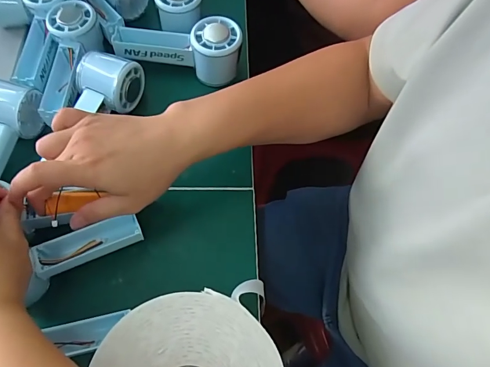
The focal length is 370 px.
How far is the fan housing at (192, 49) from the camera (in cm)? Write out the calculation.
Edges: (112, 34), (236, 75)
Physical span: about 15.7 cm
Span in pixels = sqrt((236 - 112)^2 + (75 - 34)^2) = 131 px
Depth = focal length * physical span / span in pixels = 370 * 15.7 / 131 = 44.3 cm
